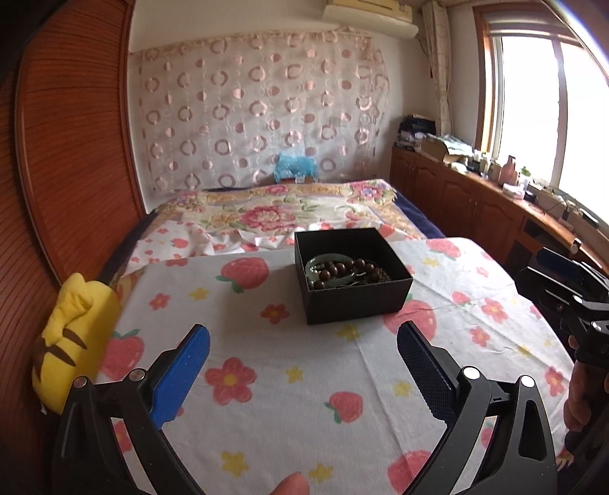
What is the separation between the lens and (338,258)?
0.34 meters

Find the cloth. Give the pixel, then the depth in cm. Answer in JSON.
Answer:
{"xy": [305, 381], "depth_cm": 21.4}

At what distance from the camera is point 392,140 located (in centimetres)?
199.1

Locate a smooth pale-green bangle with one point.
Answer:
[330, 269]

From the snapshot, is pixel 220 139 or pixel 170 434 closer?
pixel 170 434

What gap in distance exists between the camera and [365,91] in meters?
1.66

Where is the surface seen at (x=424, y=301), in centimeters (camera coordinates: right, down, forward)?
(17.2, 6.1, 30.0)

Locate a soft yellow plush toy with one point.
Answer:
(72, 339)

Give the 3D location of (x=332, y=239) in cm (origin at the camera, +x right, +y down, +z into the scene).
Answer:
(4.2, -2.9, 34.9)

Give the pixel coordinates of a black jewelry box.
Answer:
[352, 280]

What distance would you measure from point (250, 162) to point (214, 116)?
1.798 feet

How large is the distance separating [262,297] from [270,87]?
196.1cm

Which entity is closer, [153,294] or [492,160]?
[153,294]

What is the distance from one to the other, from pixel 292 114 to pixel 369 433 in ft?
7.00

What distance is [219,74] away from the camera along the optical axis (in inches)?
55.11

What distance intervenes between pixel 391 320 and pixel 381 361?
6.4cm

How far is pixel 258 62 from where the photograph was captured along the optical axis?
140.7 cm

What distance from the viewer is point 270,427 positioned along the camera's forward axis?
0.17 m

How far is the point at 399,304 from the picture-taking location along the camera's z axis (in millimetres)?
277

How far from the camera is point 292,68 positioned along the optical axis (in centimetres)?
149.3

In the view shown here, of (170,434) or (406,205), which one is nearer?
(170,434)
